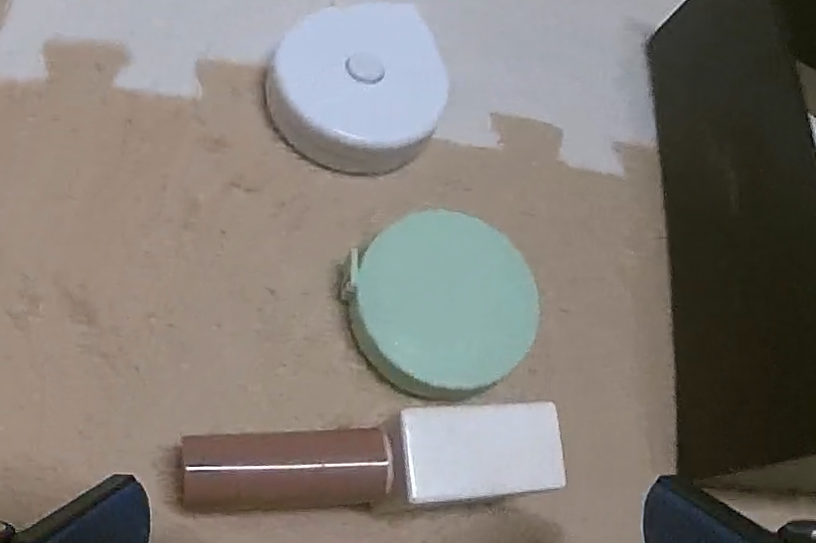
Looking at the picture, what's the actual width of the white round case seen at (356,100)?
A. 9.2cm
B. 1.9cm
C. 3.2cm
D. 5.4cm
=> D
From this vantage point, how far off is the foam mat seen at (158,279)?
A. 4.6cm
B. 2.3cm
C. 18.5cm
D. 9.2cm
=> C
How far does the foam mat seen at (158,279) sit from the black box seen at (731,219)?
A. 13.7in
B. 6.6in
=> B
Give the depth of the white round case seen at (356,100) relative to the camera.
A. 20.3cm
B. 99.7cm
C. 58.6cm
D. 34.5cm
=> A
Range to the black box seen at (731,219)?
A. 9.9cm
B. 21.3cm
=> B
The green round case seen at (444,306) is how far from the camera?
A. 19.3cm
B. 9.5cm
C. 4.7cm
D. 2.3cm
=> A
